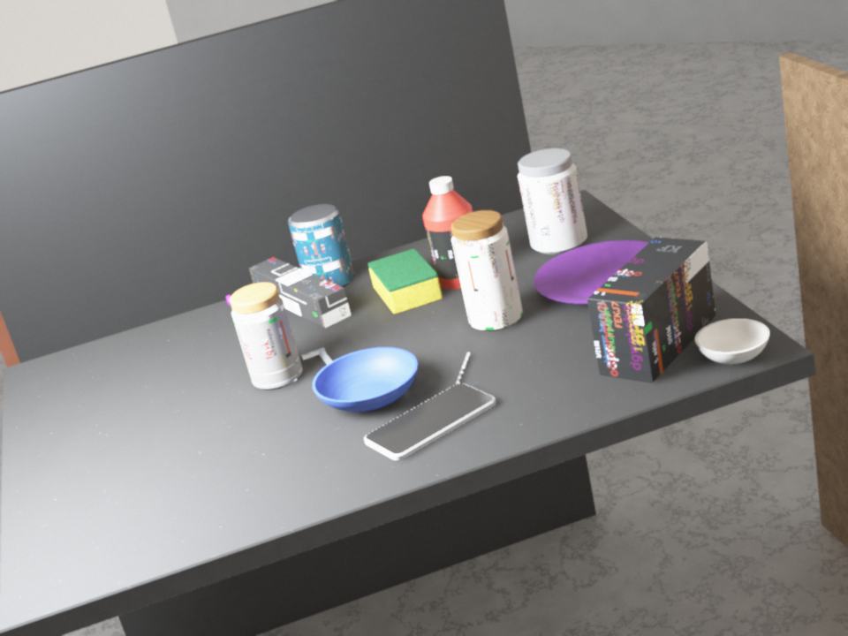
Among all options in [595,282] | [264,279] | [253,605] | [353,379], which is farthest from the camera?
[253,605]

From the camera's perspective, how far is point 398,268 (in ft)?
5.934

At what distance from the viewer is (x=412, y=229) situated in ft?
7.465

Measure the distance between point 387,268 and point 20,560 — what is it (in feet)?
2.125

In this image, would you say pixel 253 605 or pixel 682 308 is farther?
pixel 253 605

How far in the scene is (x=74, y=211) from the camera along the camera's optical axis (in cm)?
209.9

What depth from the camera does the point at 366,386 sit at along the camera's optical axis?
159.3 cm

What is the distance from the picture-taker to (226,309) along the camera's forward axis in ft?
6.241

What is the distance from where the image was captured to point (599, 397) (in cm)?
146.3

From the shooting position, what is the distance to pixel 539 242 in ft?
6.025

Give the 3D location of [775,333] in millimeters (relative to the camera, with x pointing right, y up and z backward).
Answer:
(405, -18, -1511)

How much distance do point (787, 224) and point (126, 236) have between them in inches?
83.76

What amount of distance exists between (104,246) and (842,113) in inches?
46.03

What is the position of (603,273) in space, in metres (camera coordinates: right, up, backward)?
(0.239, 0.059, -1.740)

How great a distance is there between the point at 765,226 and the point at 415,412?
2.396 meters

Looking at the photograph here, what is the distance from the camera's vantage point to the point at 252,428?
61.60 inches

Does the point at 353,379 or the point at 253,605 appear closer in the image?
the point at 353,379
